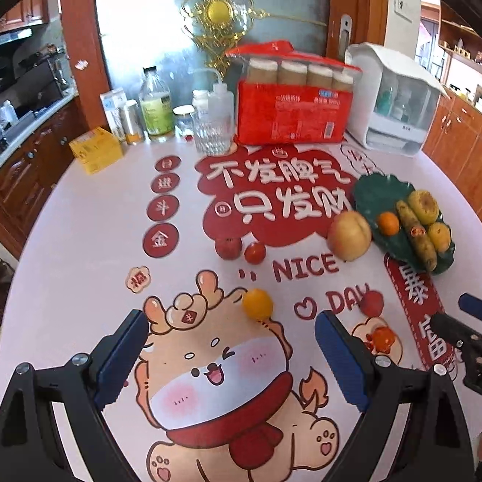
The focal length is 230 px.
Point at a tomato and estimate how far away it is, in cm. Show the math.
Location: (256, 251)
Edges: (255, 241), (255, 264)
Apparent size = 264 - 241 = 23 px
Physical size: about 2.8 cm
Depth = focal length * physical size / apparent size = 230 * 2.8 / 23 = 28.0 cm
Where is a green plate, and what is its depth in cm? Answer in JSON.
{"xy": [377, 193], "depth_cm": 36.3}
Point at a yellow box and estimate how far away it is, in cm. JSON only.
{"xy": [97, 148], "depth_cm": 42.2}
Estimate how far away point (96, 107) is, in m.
0.452
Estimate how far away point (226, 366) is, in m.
0.221
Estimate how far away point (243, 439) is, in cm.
17.2
